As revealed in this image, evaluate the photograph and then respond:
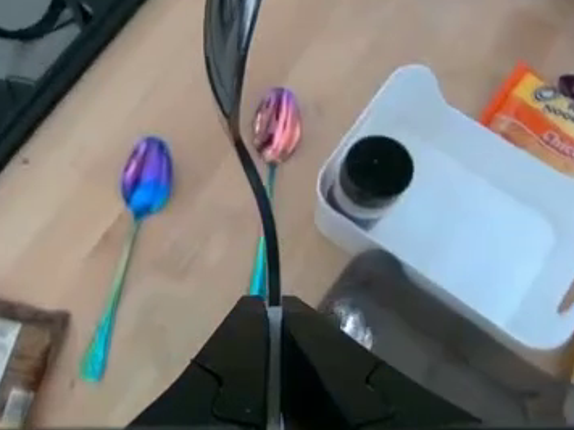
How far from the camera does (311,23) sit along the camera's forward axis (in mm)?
509

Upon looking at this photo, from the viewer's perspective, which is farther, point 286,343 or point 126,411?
point 126,411

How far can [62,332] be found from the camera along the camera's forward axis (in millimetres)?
402

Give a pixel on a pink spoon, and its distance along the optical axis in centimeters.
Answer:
[271, 119], 45.3 centimeters

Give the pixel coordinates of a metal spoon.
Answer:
(229, 44)

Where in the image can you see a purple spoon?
[144,179]

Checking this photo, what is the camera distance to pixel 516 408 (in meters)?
0.424

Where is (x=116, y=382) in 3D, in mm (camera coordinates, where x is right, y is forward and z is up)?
(-135, 397, -133)

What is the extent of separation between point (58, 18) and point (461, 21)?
50.96 inches

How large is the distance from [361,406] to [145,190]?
387 mm

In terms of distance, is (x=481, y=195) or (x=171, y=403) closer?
(x=171, y=403)

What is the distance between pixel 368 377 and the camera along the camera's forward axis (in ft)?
0.232

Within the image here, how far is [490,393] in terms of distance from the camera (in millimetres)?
426

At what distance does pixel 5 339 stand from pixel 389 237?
1.052ft

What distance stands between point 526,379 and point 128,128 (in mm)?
389

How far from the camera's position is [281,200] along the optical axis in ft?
1.493

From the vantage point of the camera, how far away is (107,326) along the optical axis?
40.7 cm

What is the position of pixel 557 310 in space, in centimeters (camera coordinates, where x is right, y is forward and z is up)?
(18.7, 39.2, -6.7)

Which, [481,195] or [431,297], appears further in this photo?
[481,195]

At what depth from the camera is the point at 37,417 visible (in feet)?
1.252
